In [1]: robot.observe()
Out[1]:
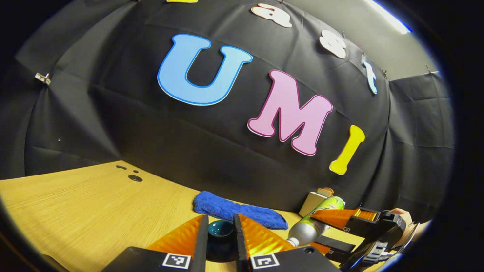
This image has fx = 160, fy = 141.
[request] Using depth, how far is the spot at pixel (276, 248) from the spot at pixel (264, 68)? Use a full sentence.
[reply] The actual distance between the spot at pixel (276, 248) and the spot at pixel (264, 68) is close to 66.8cm.
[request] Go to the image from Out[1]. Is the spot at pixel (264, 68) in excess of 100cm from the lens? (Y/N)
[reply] N
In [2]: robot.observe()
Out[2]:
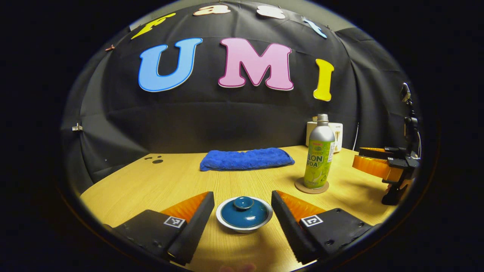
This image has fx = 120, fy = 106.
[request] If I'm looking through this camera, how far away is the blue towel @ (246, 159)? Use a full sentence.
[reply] The estimated depth of the blue towel @ (246, 159) from the camera is 40.6cm.
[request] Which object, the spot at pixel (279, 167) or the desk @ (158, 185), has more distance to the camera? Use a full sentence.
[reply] Ranking the spot at pixel (279, 167) and the desk @ (158, 185) by depth, the farther comes out as the spot at pixel (279, 167).
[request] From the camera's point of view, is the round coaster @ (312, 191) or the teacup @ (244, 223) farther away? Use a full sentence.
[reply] Of the teacup @ (244, 223) and the round coaster @ (312, 191), the one sitting further away is the round coaster.
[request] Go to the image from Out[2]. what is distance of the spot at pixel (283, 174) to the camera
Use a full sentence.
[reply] Relative to the camera, the spot at pixel (283, 174) sits at a depth of 32.2cm.
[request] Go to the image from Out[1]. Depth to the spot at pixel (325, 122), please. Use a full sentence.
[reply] The distance from the camera to the spot at pixel (325, 122) comes out to 65.7cm.
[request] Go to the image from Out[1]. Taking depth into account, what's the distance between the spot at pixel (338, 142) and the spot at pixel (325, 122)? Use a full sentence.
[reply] The actual distance between the spot at pixel (338, 142) and the spot at pixel (325, 122) is close to 13.3cm.
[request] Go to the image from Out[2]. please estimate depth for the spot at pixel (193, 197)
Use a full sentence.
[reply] The spot at pixel (193, 197) sits 12.3cm from the camera.
